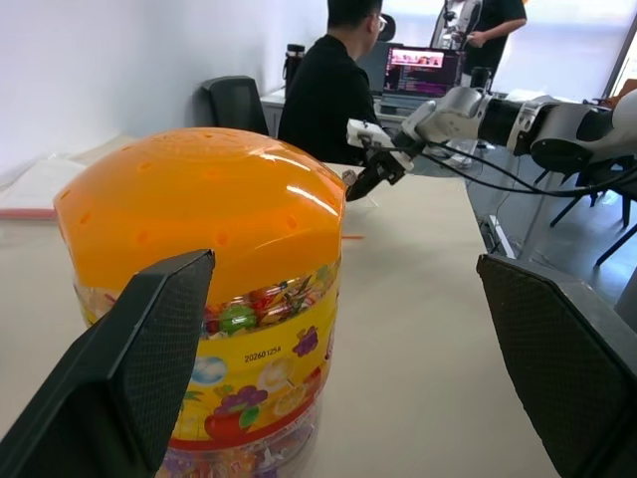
When you look at this picture and think about how far things are from the camera, which would you say is nearer, the point at (x=235, y=231) or the point at (x=469, y=219)? Answer in a sentence. Measured from the camera, the closer of the point at (x=235, y=231) and the point at (x=469, y=219) is the point at (x=235, y=231).
At what distance from the camera does the point at (x=315, y=205) appear, in cm? Answer in a sentence. In this image, the depth of the point at (x=315, y=205) is roughly 17.2 cm.
I want to know how far the point at (x=491, y=101) is from the point at (x=234, y=302). [cm] Answer in a sentence. The direct distance between the point at (x=491, y=101) and the point at (x=234, y=302) works out to 44.6 cm.
Given 8 cm, is the point at (x=202, y=385) nearer the camera than that? (Y/N) N
What's the length of the vector from the point at (x=469, y=219) to the point at (x=235, y=231), in cm? Answer in a sentence. The actual distance between the point at (x=469, y=219) and the point at (x=235, y=231) is close to 57.1 cm.
checking depth order, the point at (x=491, y=101) or the point at (x=234, y=302) nearer the camera? Answer in a sentence. Weighing the point at (x=491, y=101) against the point at (x=234, y=302) for camera distance, the nearer is the point at (x=234, y=302).
Let me know the depth of the point at (x=308, y=285). [cm] Answer in a sentence. The point at (x=308, y=285) has a depth from the camera of 16.9 cm.
